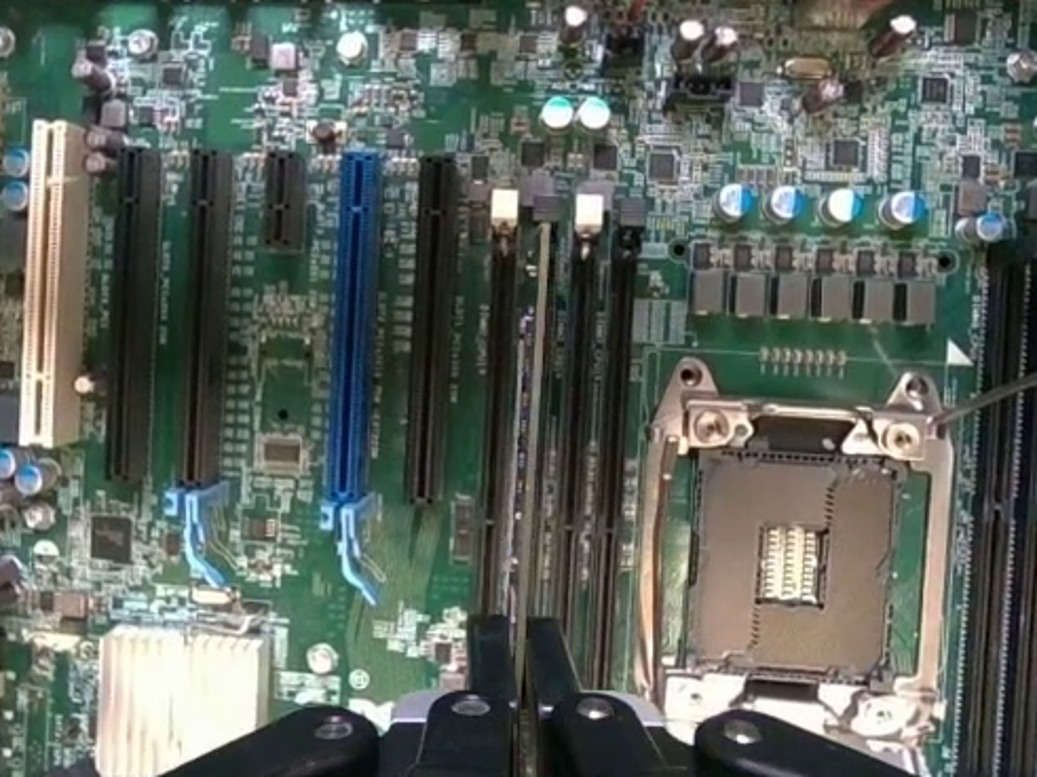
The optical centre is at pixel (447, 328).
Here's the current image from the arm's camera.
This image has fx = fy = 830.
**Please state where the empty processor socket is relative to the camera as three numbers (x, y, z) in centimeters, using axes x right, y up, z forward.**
[9.2, -5.7, 21.4]

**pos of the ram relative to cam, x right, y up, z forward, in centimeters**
[2.1, -2.6, 21.6]

